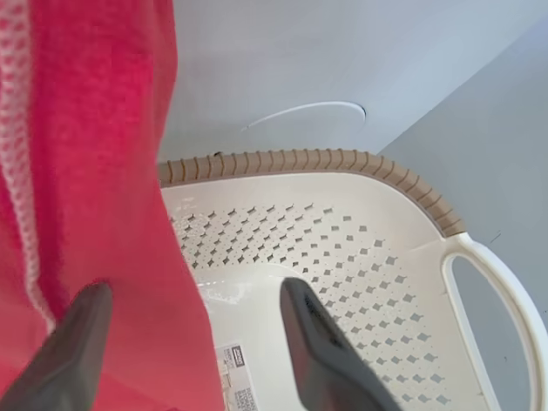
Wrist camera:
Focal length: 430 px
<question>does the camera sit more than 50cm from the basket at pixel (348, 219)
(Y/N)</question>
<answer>N</answer>
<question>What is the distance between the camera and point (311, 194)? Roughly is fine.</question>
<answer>about 24cm</answer>
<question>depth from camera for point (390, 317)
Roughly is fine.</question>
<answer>about 27cm</answer>
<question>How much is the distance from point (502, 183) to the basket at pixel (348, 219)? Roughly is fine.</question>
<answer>about 25cm</answer>
